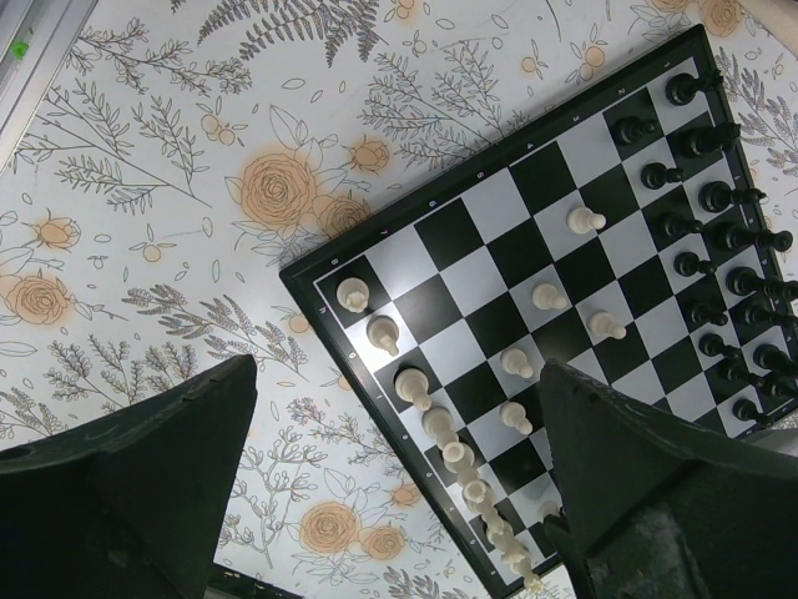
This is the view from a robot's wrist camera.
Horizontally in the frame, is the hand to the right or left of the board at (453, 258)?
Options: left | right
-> left
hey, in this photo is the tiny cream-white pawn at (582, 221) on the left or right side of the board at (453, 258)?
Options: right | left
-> right
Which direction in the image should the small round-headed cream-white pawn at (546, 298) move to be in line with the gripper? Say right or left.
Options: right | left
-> left
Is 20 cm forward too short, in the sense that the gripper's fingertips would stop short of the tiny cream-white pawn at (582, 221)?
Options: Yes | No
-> No
